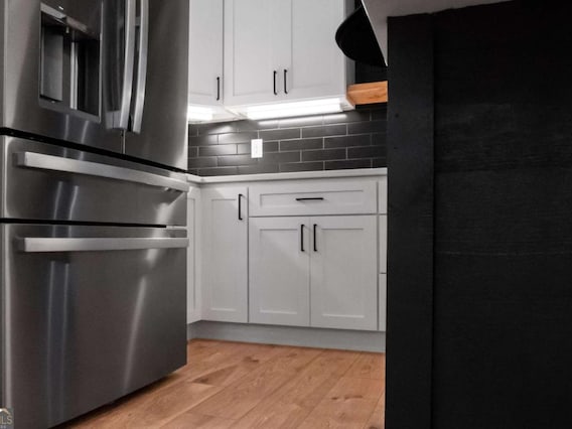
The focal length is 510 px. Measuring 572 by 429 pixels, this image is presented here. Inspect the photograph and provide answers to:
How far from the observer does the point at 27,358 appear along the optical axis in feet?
4.42

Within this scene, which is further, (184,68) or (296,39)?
(296,39)

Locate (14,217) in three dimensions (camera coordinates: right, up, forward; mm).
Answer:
(-717, -7, 1317)

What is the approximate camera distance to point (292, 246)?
8.82 ft

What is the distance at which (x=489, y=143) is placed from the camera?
0.76 metres

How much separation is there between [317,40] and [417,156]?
2309 millimetres

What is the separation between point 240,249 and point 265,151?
794mm

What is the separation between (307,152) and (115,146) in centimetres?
169

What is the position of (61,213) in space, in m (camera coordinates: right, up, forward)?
(-0.66, 0.00, 1.47)

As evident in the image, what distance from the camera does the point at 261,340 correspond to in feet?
9.17

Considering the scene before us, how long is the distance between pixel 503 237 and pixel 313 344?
207 cm

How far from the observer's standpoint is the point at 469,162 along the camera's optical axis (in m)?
0.77

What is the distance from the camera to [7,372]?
1.29m

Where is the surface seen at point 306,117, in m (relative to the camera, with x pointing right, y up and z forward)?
(0.13, 0.62, 3.22)

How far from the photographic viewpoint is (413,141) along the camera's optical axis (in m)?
0.79

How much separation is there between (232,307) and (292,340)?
0.38m

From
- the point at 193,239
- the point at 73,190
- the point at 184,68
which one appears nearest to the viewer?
the point at 73,190

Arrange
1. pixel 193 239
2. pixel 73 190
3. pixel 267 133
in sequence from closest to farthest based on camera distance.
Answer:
1. pixel 73 190
2. pixel 193 239
3. pixel 267 133

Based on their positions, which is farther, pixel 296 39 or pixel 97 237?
pixel 296 39

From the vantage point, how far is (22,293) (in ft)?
4.38

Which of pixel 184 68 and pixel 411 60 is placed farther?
pixel 184 68

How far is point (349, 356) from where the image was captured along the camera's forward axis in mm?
2495

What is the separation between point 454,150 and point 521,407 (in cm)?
39
